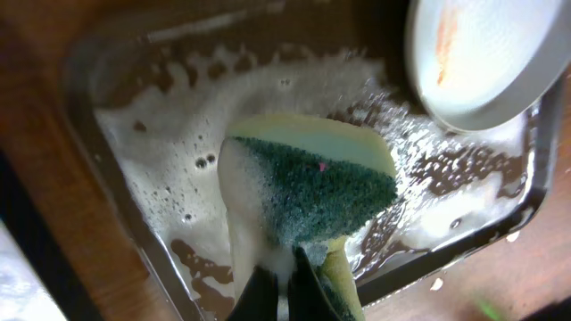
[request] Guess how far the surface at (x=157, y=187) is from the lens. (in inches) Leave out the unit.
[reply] 8.2
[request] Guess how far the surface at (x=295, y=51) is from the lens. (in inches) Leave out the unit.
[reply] 8.2
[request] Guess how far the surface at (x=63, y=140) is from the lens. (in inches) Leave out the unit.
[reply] 7.2
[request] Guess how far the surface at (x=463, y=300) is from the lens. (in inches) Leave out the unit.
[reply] 14.5
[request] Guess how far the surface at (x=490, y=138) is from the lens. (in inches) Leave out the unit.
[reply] 11.6
